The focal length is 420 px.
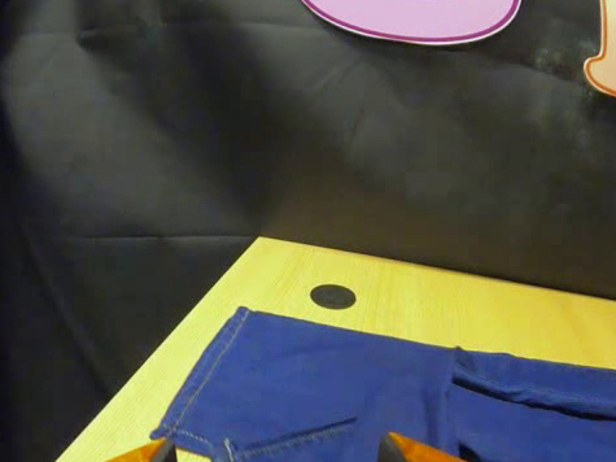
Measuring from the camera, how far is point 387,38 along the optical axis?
0.452 meters

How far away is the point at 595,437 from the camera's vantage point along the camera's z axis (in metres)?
0.260

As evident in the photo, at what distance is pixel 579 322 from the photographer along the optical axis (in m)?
0.459

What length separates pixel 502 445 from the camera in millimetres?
261

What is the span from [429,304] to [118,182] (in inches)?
18.52

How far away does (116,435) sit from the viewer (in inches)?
9.89

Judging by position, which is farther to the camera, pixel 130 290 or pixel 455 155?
pixel 130 290

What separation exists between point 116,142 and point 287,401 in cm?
46.2

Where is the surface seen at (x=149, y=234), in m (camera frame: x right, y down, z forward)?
(-0.239, 0.002, 0.596)

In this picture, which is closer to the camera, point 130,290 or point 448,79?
point 448,79

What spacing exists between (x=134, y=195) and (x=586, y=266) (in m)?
0.684

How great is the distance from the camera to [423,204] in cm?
54.6

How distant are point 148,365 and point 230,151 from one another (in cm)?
34.9

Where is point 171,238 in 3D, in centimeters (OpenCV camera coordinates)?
(-20.4, 1.0, 60.0)

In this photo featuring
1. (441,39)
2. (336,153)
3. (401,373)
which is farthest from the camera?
(336,153)

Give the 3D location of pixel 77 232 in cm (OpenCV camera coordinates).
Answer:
(-36.3, -0.5, 58.3)

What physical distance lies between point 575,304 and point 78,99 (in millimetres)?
792

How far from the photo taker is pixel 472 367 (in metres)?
0.361

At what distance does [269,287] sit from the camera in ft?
1.613

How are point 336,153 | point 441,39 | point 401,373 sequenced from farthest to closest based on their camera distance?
point 336,153
point 441,39
point 401,373

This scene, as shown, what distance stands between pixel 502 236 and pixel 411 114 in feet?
0.742

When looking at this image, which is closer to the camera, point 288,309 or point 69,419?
point 288,309

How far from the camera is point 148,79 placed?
511 millimetres
